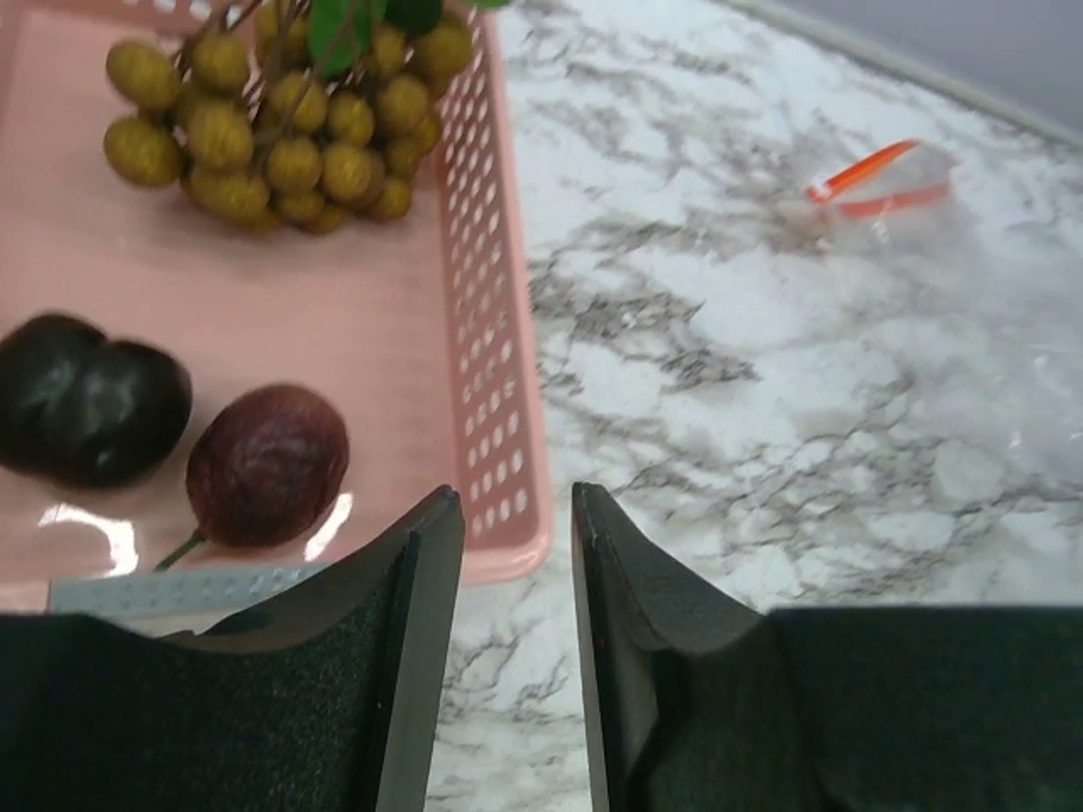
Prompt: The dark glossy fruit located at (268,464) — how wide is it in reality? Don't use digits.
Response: Sixty-four millimetres

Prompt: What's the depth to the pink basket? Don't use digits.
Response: Three hundred twenty-six millimetres

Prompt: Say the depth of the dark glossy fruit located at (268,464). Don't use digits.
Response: Two hundred twenty-nine millimetres

